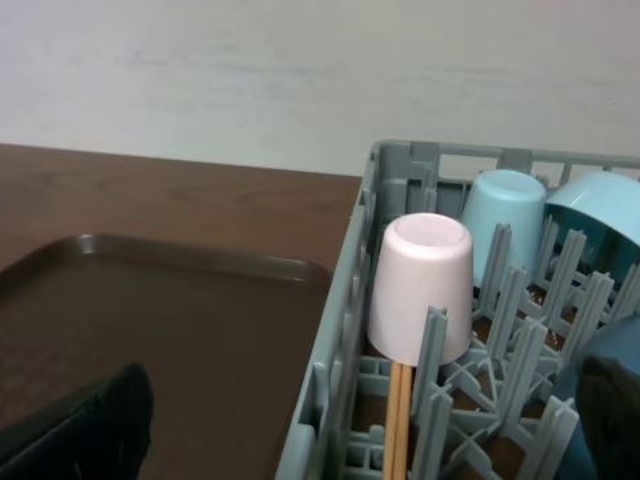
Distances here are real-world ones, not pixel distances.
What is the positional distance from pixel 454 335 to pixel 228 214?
1.097 ft

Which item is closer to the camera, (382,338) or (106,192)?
(382,338)

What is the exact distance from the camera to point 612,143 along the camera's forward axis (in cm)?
51.7

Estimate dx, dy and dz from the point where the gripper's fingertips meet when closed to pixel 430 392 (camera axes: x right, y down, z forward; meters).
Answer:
(0.059, 0.057, 0.160)

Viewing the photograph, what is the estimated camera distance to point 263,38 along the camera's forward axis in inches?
22.18

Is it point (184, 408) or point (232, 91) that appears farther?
point (232, 91)

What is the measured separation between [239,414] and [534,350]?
0.614 feet

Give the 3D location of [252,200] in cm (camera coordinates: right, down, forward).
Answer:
(-8.5, -5.0, 56.4)

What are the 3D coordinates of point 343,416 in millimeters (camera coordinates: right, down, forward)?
(13, 94, 231)

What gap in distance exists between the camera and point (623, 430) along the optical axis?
74 millimetres

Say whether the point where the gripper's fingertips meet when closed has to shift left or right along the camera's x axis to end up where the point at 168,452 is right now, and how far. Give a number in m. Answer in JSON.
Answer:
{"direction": "left", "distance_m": 0.097}

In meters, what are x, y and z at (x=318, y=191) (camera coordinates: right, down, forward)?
(-0.001, -0.066, 0.588)

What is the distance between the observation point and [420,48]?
522mm

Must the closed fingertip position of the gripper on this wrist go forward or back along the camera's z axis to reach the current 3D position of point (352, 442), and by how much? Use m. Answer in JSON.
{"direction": "forward", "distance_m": 0.157}

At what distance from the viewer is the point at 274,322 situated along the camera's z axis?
363mm

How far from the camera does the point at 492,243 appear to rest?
32.9 centimetres

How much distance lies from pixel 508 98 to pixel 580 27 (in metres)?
0.106

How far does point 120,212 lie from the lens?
536 mm

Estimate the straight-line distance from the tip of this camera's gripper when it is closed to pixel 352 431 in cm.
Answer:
18.2

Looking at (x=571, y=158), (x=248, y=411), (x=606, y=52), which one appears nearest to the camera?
(x=248, y=411)

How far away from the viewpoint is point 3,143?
2.445ft

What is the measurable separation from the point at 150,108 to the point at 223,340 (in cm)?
44.5

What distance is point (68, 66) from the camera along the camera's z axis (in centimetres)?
65.1

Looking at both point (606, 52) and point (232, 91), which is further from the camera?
point (232, 91)

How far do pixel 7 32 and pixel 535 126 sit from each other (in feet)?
2.446

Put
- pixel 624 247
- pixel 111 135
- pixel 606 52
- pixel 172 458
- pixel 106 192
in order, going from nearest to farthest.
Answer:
pixel 172 458 → pixel 624 247 → pixel 606 52 → pixel 106 192 → pixel 111 135

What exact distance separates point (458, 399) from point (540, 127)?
1.316ft
